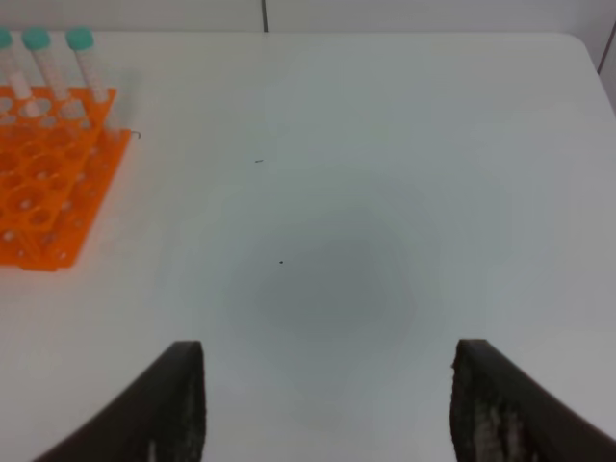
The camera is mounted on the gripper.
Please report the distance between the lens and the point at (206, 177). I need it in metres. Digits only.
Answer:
0.525
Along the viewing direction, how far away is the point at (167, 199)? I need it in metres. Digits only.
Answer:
0.507
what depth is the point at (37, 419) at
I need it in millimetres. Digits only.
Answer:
87
